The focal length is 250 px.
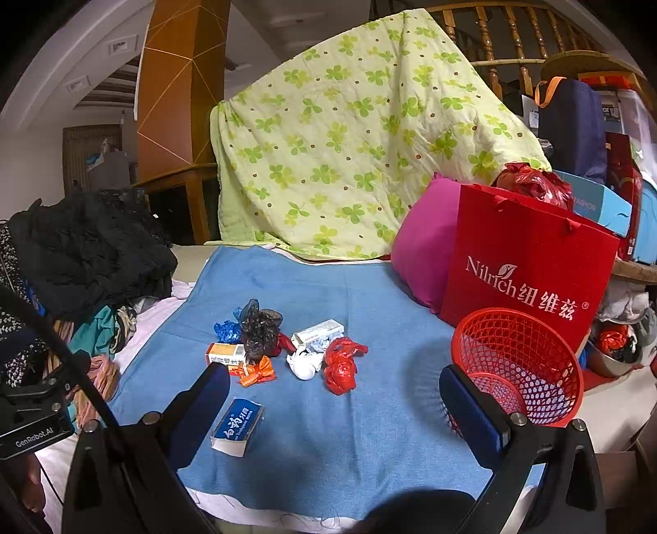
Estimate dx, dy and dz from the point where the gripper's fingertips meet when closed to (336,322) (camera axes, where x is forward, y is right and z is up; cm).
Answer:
(43.1, 0.6, -3.7)

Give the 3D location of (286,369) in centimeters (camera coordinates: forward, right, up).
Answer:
(45.9, -8.9, -15.3)

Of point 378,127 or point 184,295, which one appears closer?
point 184,295

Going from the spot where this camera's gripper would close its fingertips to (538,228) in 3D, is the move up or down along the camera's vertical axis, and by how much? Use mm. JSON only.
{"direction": "up", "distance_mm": 132}

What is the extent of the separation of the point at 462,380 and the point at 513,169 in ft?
2.107

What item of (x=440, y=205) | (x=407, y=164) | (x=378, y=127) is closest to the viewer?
(x=440, y=205)

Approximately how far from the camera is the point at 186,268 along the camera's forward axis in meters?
0.863

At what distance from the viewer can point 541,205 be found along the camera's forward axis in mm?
368

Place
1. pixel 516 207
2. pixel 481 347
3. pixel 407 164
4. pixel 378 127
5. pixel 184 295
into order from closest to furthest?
pixel 516 207 → pixel 481 347 → pixel 184 295 → pixel 407 164 → pixel 378 127

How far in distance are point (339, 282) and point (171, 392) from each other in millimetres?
569

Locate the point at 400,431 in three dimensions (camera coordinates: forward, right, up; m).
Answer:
(0.329, 0.103, -0.215)

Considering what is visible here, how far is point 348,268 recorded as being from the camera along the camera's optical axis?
89.2cm

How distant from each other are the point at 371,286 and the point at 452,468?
561mm

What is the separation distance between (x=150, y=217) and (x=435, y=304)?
1188 millimetres

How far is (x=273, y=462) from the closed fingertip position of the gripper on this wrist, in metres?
0.277

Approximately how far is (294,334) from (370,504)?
360mm

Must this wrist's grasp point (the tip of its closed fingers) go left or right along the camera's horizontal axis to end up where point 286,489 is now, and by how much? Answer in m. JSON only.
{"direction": "left", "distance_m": 0.063}

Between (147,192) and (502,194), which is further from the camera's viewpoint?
(147,192)

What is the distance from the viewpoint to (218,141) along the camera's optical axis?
3.278 ft

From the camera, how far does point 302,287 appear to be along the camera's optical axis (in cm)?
76.6

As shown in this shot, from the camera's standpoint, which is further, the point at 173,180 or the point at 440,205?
the point at 173,180

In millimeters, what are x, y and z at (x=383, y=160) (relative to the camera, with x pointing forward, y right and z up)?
(1019, 227, 580)

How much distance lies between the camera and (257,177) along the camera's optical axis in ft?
3.407

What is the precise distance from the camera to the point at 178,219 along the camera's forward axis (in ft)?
3.385

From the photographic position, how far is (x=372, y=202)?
3.525 feet

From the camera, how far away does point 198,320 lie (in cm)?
61.4

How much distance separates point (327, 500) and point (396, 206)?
41.47 inches
